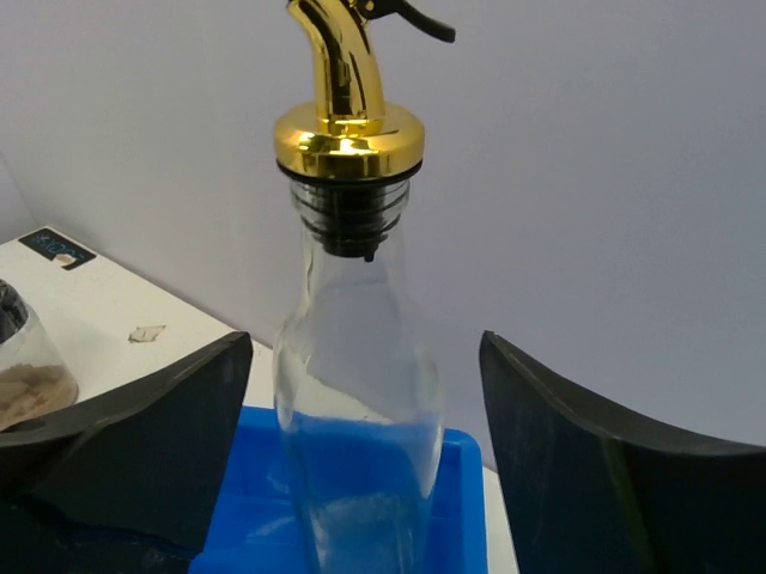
does the gold-and-black pour spout located at 350,146 fall within 4 cm of gripper tips
(yes/no) no
